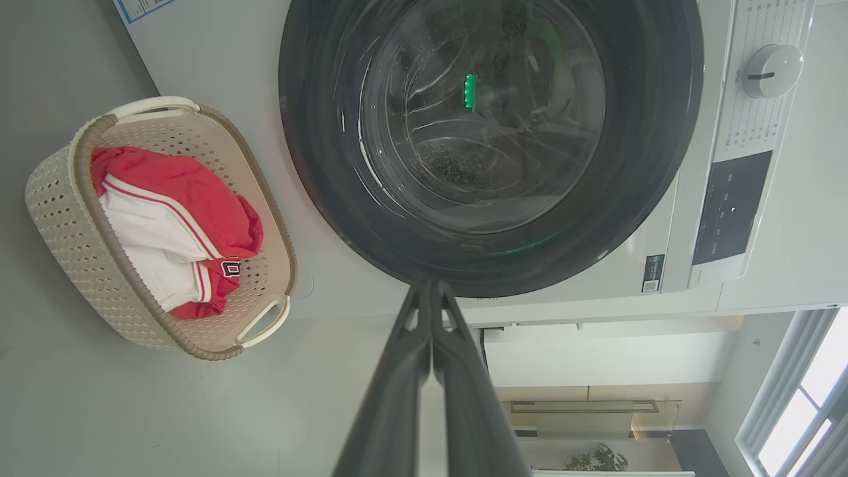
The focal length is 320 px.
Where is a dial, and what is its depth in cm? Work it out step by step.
Location: (771, 70)
Edges: (772, 44), (772, 98)
Size in the image = 98 - 44 = 54 px
Actual size ≈ 6.1 cm
Depth = focal length * actual size / size in the image = 320 * 6.1 / 54 = 36.1 cm
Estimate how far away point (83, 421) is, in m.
0.354
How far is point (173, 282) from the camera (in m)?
0.397
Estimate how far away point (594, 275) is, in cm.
51.1
